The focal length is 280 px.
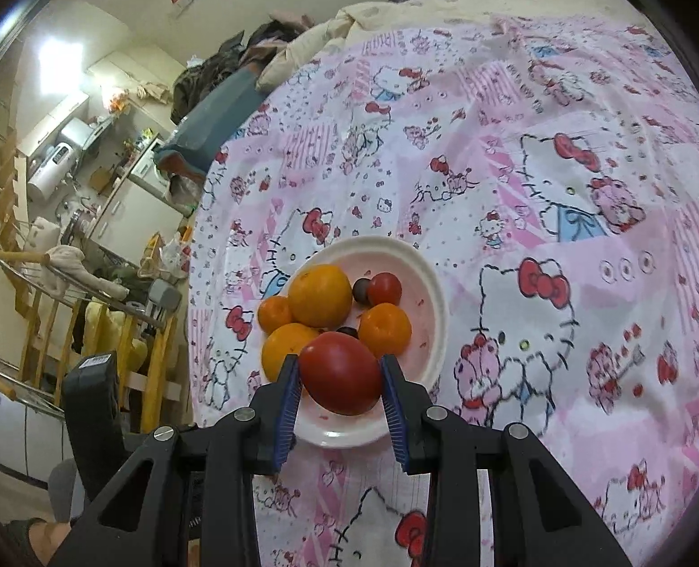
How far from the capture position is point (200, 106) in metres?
0.453

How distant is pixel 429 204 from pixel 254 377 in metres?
0.261

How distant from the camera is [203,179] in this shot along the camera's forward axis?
1.516ft

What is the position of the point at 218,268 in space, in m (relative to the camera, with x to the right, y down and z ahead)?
(-0.218, -0.027, 0.425)

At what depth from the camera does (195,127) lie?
1.381ft

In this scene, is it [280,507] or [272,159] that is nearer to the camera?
[280,507]

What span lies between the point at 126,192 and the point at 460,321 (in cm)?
274.5

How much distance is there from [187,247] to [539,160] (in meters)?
2.075

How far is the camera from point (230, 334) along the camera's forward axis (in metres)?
0.313

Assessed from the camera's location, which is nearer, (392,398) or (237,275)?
(392,398)

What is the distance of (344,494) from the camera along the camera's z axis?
7.33 inches

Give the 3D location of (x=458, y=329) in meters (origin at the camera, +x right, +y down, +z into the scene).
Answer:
(0.085, 0.035, 0.201)

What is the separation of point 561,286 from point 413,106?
12.85 inches

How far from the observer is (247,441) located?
2.62 inches

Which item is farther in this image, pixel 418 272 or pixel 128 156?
pixel 128 156

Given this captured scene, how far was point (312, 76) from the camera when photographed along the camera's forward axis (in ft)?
1.644

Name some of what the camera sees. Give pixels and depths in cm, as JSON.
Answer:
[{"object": "red tomato", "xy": [340, 373], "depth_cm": 10.8}]

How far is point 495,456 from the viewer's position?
60mm
